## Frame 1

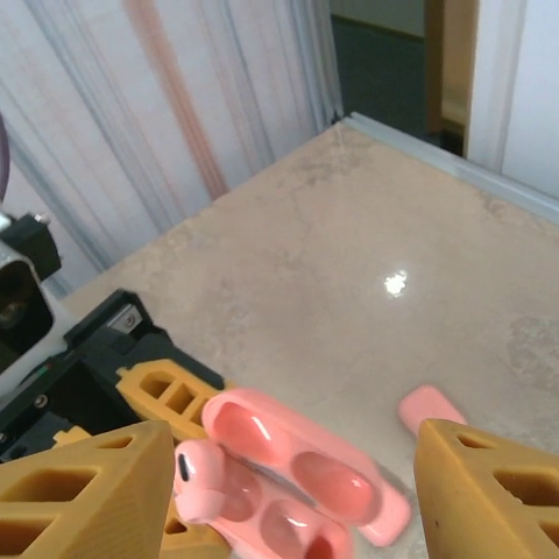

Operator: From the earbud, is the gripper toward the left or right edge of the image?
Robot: right
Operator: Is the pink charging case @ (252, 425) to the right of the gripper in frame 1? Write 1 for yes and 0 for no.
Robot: 0
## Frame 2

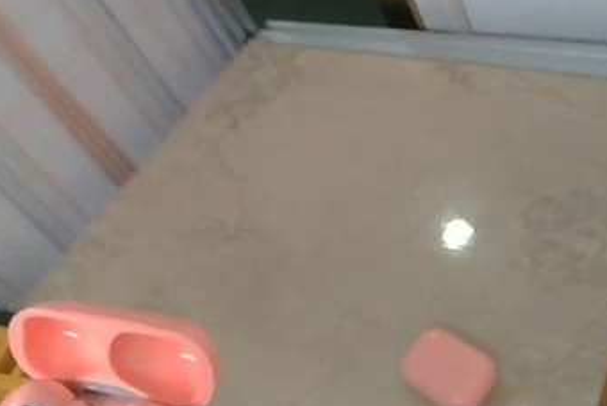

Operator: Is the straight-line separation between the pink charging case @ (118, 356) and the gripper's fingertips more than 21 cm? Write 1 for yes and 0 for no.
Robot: 0
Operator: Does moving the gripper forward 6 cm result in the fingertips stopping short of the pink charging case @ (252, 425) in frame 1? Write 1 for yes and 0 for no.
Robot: 0
